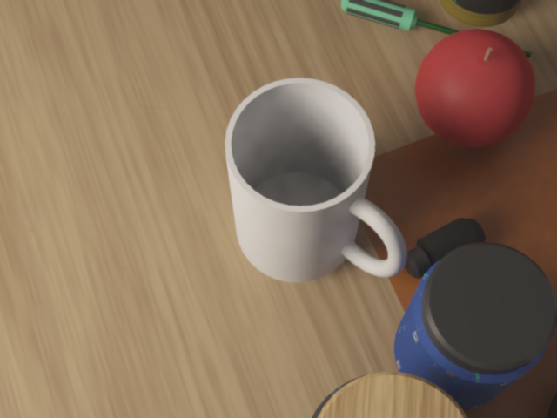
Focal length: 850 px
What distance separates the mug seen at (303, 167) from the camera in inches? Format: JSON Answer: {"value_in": 21.1}
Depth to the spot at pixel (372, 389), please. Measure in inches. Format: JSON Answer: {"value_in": 15.2}
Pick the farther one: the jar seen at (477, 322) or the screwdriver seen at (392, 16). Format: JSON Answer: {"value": "screwdriver"}
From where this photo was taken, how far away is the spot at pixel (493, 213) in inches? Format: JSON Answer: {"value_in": 21.1}
